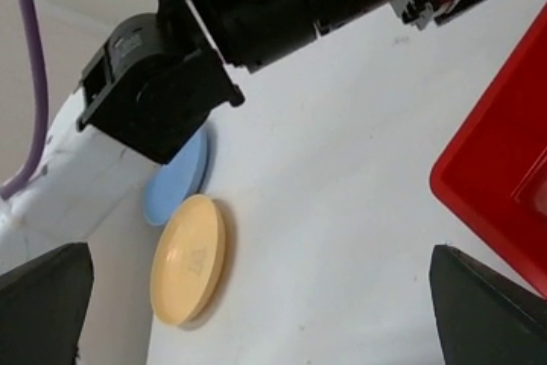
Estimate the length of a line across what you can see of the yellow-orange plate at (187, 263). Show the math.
Physical span ≈ 19.5 cm
Edges: (168, 322), (209, 200)
Span in pixels = √((209 − 168)² + (322 − 200)²) = 129 px
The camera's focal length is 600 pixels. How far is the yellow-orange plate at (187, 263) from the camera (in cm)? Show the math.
Distance = focal length × physical span ÷ span in pixels = 600 × 19.5 ÷ 129 = 90.7 cm
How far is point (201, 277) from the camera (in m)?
0.87
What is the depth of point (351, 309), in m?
0.60
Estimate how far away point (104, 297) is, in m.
0.99
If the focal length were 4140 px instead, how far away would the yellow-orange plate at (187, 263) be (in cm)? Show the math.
Distance = focal length × physical span ÷ span in pixels = 4140 × 19.5 ÷ 129 = 625.8 cm
